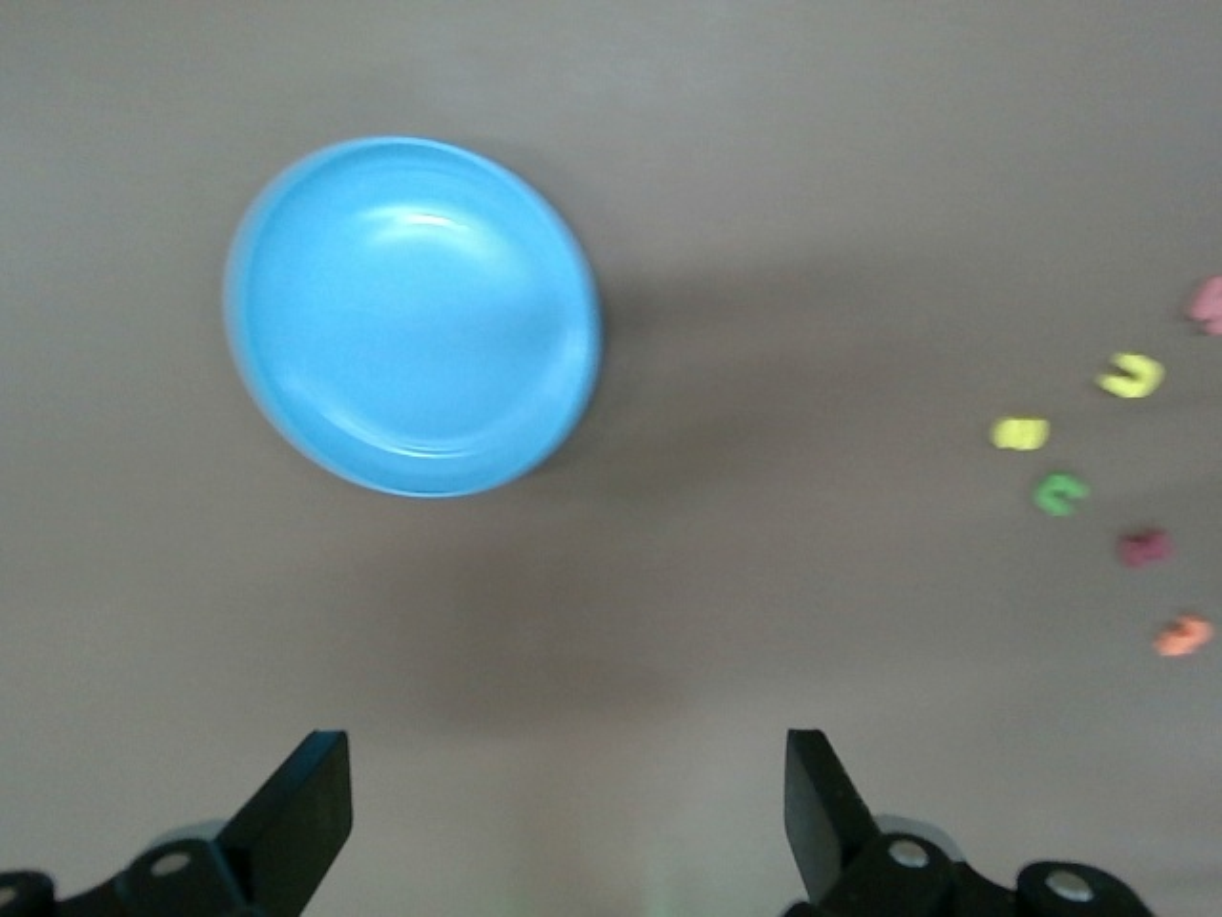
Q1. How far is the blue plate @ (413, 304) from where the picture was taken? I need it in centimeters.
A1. 41.5 centimeters

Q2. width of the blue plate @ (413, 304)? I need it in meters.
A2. 0.201 meters

